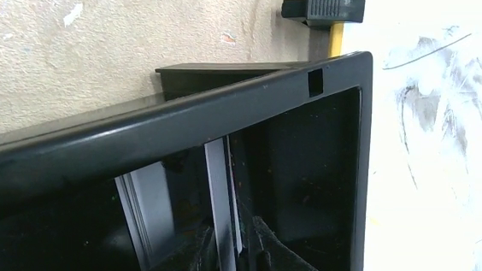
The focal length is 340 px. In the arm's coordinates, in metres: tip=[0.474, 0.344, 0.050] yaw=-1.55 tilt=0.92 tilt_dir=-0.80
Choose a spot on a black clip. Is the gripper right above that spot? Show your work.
Black clip: at (323, 7)
Where the gripper would land: (192, 205)
Offset right in the image ≈ 0.063 m
Offset up in the image ≈ 0.093 m
Image right, in the arm's axes = (cos(yaw), sin(yaw)) = (cos(-1.55), sin(-1.55)) = (0.021, -1.000)
Image up, in the arm's axes = (-sin(yaw), cos(yaw)) = (1.000, 0.021)
Move = offset right × image right + offset up × image up = 0.063 × (0.021, -1.000) + 0.093 × (1.000, 0.021) = (0.094, -0.061) m
Target = tip + move = (0.474, 0.344) + (0.094, -0.061) = (0.568, 0.283) m
Distance to move = √(0.094² + (-0.061)²) = 0.112 m
Lined up (within 0.02 m)? 0.112 ≥ 0.02, so no
